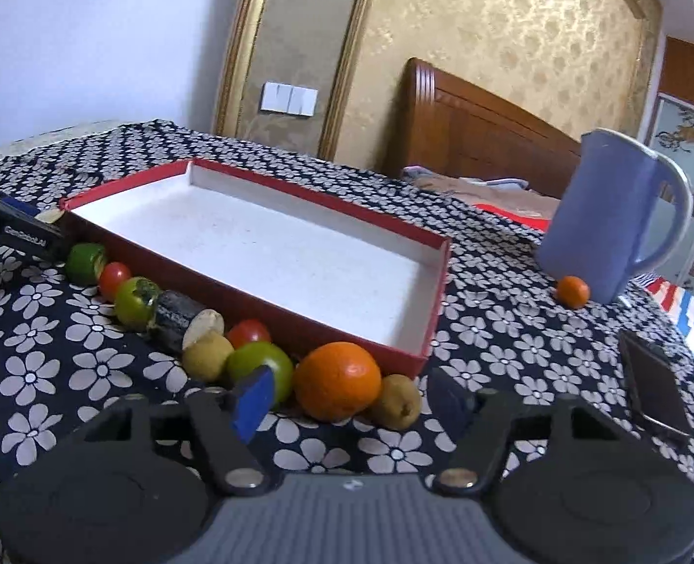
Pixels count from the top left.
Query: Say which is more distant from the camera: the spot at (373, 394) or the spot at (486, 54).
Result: the spot at (486, 54)
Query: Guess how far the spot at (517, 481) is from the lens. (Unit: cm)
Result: around 5.1cm
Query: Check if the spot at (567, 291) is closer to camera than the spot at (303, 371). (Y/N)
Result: N
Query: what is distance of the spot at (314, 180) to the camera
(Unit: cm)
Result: around 55.8cm
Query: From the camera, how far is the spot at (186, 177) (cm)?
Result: around 39.9cm
